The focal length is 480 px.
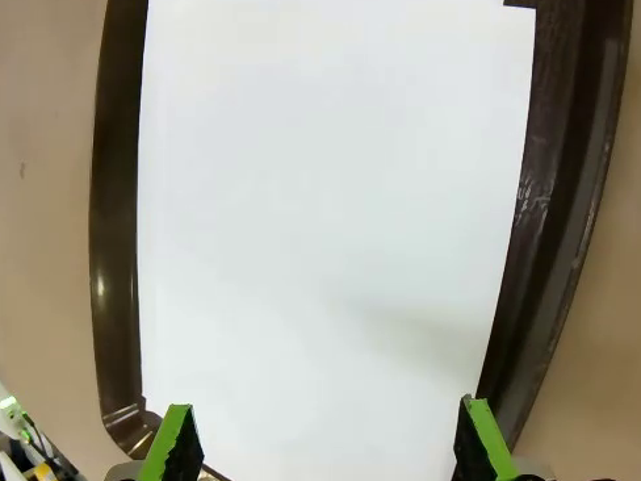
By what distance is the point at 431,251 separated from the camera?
0.197 m

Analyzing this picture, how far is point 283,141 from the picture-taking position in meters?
0.230

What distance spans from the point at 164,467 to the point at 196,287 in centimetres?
18.4

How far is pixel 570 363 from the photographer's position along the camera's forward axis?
174 millimetres

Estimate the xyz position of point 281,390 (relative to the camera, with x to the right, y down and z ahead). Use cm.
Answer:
(-2.2, 8.4, 25.7)

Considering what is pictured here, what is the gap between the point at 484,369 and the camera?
190 millimetres

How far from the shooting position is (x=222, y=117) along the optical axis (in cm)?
24.9

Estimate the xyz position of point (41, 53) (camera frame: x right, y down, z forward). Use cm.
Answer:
(-26.0, -17.9, 36.7)

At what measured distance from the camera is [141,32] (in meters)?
0.271

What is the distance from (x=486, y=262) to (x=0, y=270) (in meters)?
0.561

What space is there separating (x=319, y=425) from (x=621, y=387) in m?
0.157

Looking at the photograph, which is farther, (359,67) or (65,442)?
(65,442)

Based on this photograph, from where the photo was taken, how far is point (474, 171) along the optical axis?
18.1cm

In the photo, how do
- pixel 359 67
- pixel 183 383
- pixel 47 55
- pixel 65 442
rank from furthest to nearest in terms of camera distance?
pixel 65 442, pixel 47 55, pixel 183 383, pixel 359 67

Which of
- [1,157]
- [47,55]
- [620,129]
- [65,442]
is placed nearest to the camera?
[620,129]

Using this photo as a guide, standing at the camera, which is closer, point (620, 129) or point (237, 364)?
point (620, 129)

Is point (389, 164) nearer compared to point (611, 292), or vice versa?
point (611, 292)

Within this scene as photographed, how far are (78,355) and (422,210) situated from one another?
0.368 metres

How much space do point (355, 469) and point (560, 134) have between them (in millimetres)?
196

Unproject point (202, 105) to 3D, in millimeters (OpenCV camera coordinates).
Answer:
(-66, -77, 256)

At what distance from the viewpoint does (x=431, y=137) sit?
18.9 cm

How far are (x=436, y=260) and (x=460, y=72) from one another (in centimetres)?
7.9

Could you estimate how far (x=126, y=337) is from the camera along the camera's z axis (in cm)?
33.1
